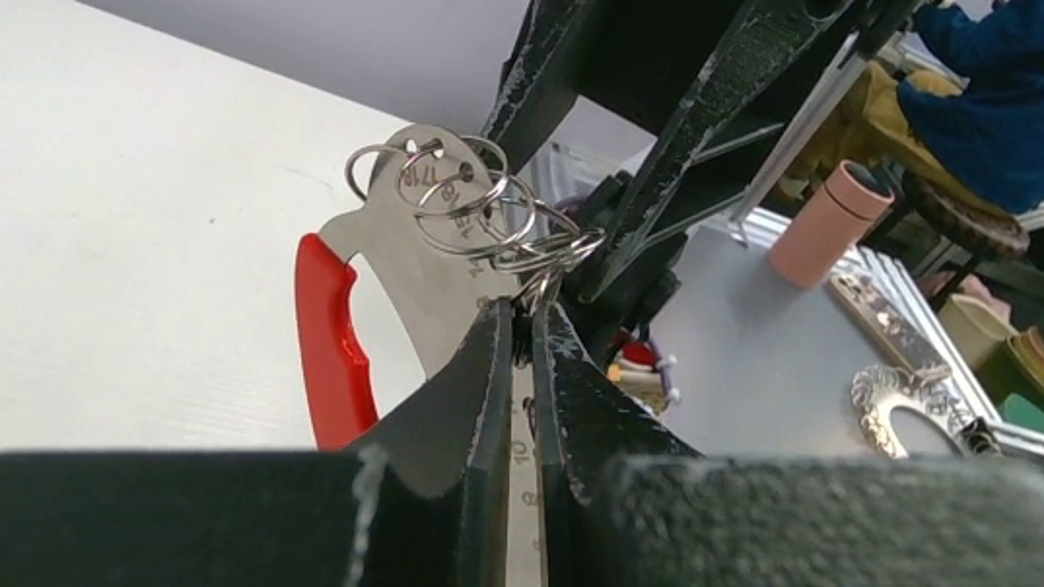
[request] A caption banner slides in from one edge of the photo. From which edge, top or bottom, must it come to cover the pink bottle near x=852, y=197 before the red grip?
[reply] Top
[request] Which of the red grip or the pink bottle near x=852, y=197 sits with a smaller gap to the image's lower border?
[reply] The red grip
[request] If the camera were centred on the pink bottle near x=852, y=197 and should pan to centre the red grip, which pan direction would be an error, left or right?
[reply] Right
[request] To tow the red grip toward the nearer side edge of the picture, do you pull it left?
[reply] Yes
